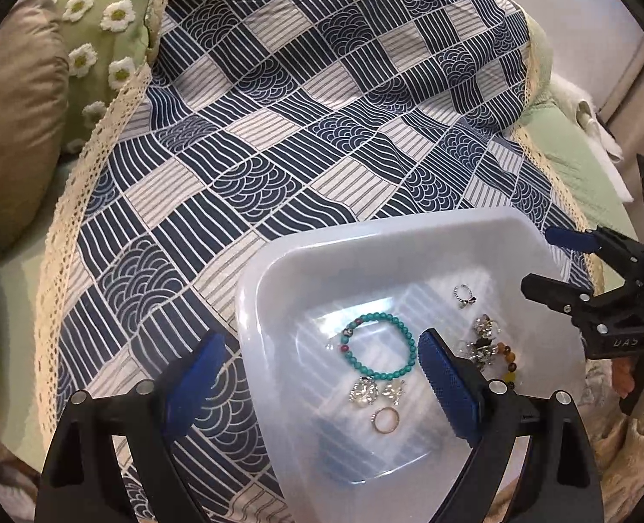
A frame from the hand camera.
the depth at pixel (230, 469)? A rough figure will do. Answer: 14 centimetres
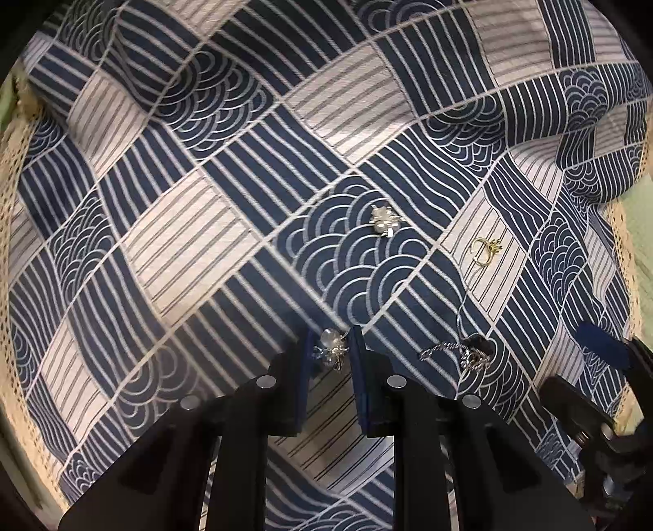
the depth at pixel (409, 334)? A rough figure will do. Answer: 13 centimetres
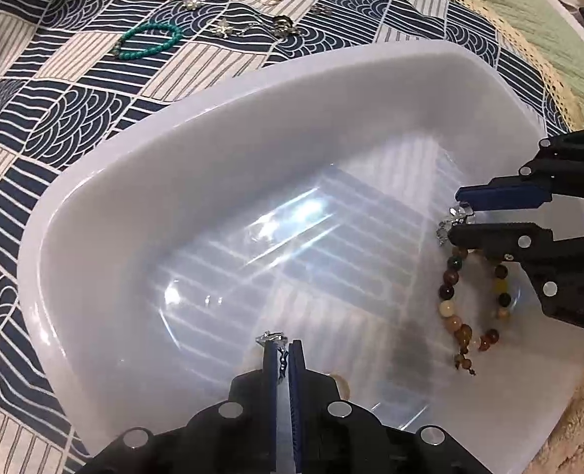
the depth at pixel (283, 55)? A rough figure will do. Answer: 21 centimetres
